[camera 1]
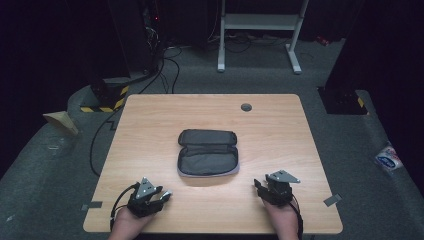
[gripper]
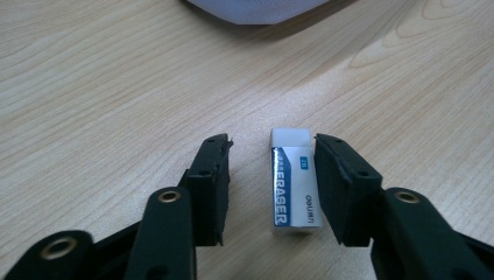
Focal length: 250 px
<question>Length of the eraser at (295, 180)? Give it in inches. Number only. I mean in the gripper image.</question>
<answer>1.7</answer>
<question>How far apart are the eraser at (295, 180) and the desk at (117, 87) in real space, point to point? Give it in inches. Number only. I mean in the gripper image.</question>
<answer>4.2</answer>
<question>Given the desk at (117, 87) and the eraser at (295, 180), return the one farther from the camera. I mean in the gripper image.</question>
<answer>desk</answer>
